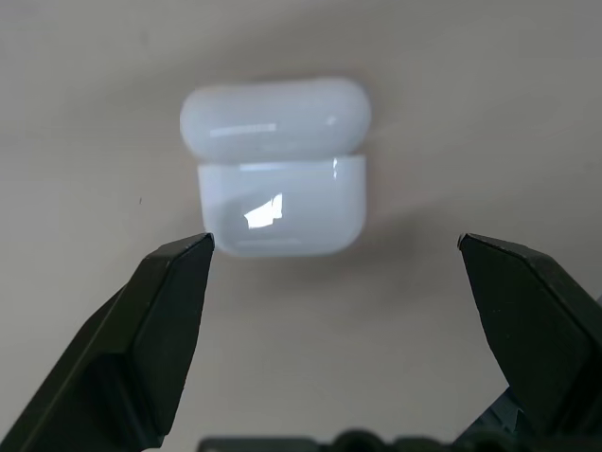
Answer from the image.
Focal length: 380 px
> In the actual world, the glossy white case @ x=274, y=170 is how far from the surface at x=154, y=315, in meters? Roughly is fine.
As the crow flies, the glossy white case @ x=274, y=170 to the surface at x=154, y=315 is 0.05 meters.
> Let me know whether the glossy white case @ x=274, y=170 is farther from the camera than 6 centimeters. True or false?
True
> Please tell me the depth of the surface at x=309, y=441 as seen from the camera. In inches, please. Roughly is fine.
In this image, the depth of the surface at x=309, y=441 is roughly 2 inches.
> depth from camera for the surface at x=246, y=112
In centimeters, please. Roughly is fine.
Relative to the camera, the surface at x=246, y=112 sits at a depth of 9 centimeters.
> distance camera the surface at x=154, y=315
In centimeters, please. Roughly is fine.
The distance from the camera to the surface at x=154, y=315 is 6 centimeters.
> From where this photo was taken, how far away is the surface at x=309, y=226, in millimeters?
From the lens, the surface at x=309, y=226 is about 102 millimeters away.
